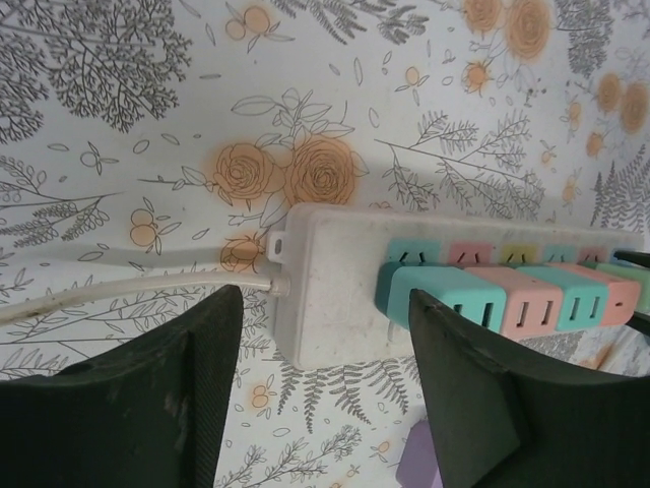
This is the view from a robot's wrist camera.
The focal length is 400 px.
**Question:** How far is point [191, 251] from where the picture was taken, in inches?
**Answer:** Maybe 7.2 in.

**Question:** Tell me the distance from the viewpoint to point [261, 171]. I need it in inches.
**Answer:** It's 7.5 in away.

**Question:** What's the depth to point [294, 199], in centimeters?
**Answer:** Estimated at 20.2 cm.

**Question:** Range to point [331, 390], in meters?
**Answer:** About 0.239 m from the camera.

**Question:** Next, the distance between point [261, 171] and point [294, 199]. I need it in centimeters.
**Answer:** Just about 2.2 cm.

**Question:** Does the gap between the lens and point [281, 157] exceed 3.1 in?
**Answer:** yes

